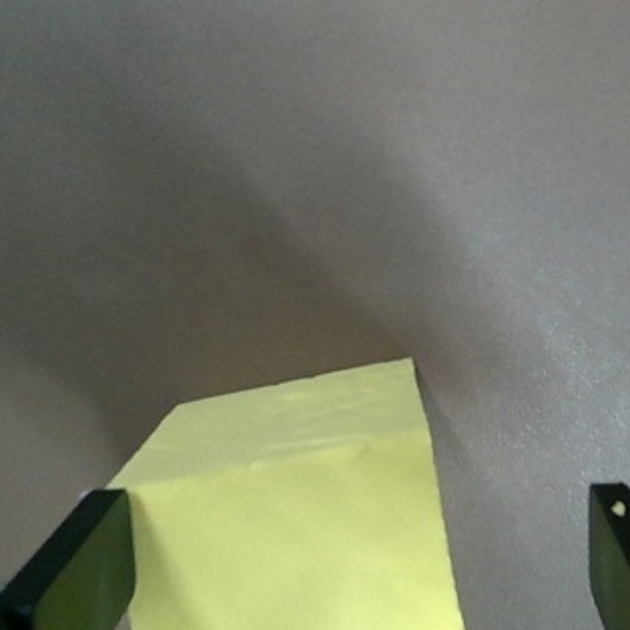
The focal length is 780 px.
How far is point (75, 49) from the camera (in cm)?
19.4
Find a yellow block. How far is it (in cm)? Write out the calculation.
Pixel: (291, 546)
Edges: (140, 581), (441, 525)
Size in pixels = √((441 - 140)² + (581 - 525)²) = 306 px
Actual size ≈ 5.8 cm
Distance = focal length · actual size / size in pixels = 780 · 5.8 / 306 = 14.8 cm
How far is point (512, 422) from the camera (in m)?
0.206
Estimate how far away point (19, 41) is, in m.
0.193
